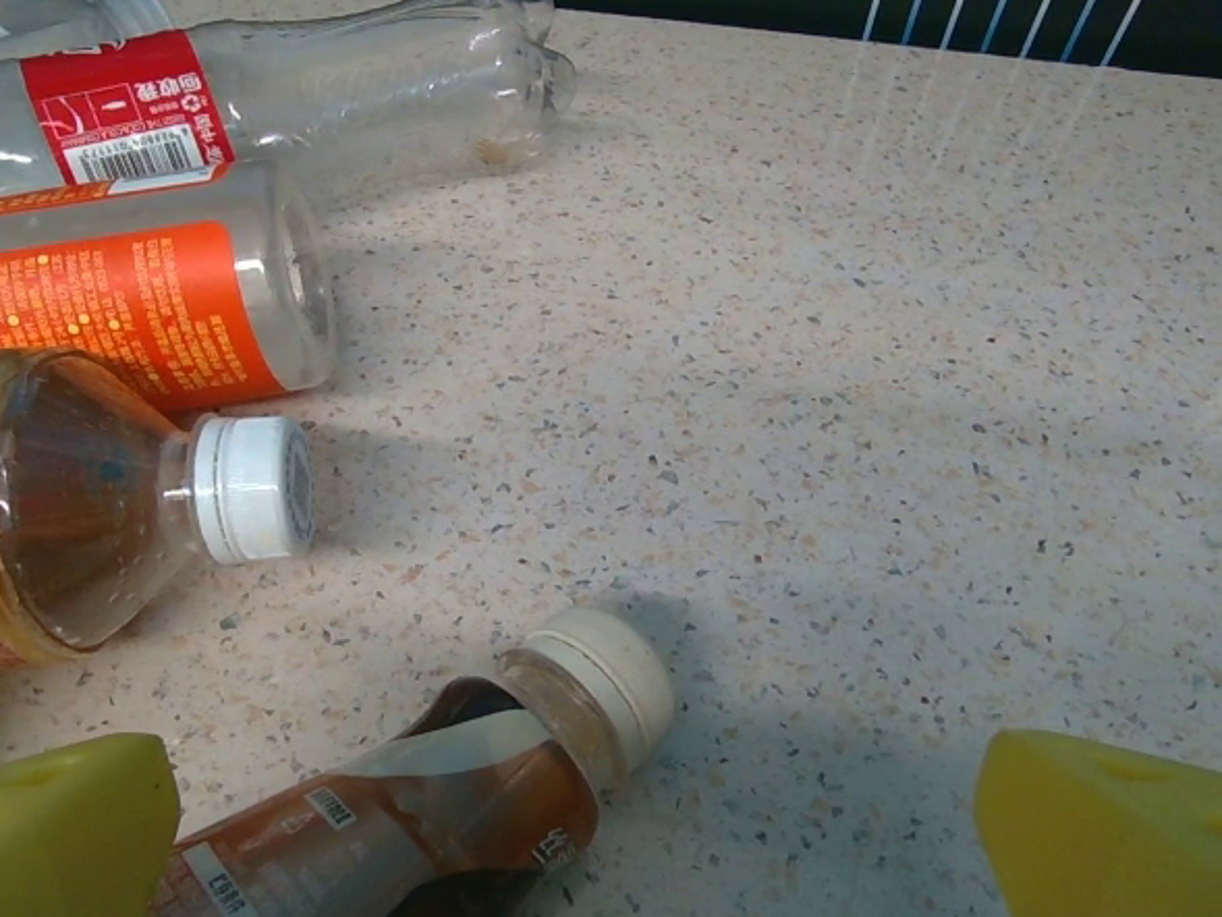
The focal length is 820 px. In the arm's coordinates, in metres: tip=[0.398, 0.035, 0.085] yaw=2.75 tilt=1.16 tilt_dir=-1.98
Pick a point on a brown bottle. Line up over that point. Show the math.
Brown bottle: pixel (407, 853)
Going straight down, the gripper lands at: (562, 890)
Gap right in the image ~ -0.023 m
Gap up in the image ~ 0.000 m
Image right, in the arm's axes = (cos(yaw), sin(yaw)) = (cos(2.75), sin(2.75)) = (-0.924, 0.382)
Image up, in the arm's axes = (-sin(yaw), cos(yaw)) = (-0.382, -0.924)
Move = gap right * image right + gap up * image up = -0.023 * (-0.924, 0.382) + 0.000 * (-0.382, -0.924) = (0.021, -0.009) m
Target = tip + move = (0.398, 0.035) + (0.021, -0.009) = (0.419, 0.026) m
Length of the move = sqrt(0.021**2 + (-0.009)**2) = 0.023 m
Lined up before moving (within 0.02 m)? 0.023 >= 0.02, so no
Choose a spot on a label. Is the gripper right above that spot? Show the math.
Label: pixel (127, 110)
Going straight down, the gripper lands at: (562, 890)
Gap right in the image ~ -0.121 m
Gap up in the image ~ 0.188 m
Image right, in the arm's axes = (cos(yaw), sin(yaw)) = (cos(2.75), sin(2.75)) = (-0.924, 0.382)
Image up, in the arm's axes = (-sin(yaw), cos(yaw)) = (-0.382, -0.924)
Move = gap right * image right + gap up * image up = -0.121 * (-0.924, 0.382) + 0.188 * (-0.382, -0.924) = (0.040, -0.220) m
Target = tip + move = (0.398, 0.035) + (0.040, -0.220) = (0.438, -0.185) m
Length of the move = sqrt(0.040**2 + (-0.220)**2) = 0.224 m
Lined up (within 0.02 m)? 0.224 >= 0.02, so no
